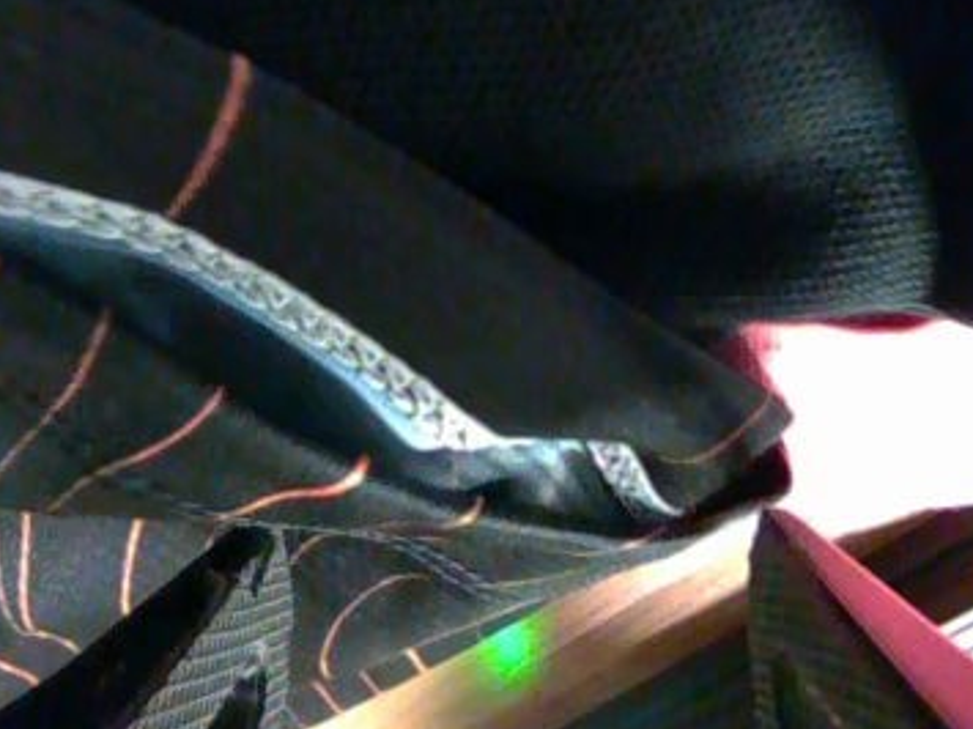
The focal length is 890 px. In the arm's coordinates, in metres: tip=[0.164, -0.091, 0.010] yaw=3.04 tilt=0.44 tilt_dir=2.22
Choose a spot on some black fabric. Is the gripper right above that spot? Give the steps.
Black fabric: pixel (864, 42)
Spot straight below the gripper: (504, 565)
Offset right in the image: about 0.022 m
Offset up in the image: about 0.064 m
Image right, in the arm's axes = (cos(yaw), sin(yaw)) = (cos(3.04), sin(3.04)) = (-0.995, 0.101)
Image up, in the arm's axes = (-sin(yaw), cos(yaw)) = (-0.101, -0.995)
Move = offset right * image right + offset up * image up = 0.022 * (-0.995, 0.101) + 0.064 * (-0.101, -0.995) = (-0.028, -0.061) m
New position = tip + move = (0.164, -0.091) + (-0.028, -0.061) = (0.136, -0.152) m
Distance to move = sqrt((-0.028)^2 + (-0.061)^2) = 0.067 m
Lined up (within 0.02 m)? 0.067 >= 0.02, so no
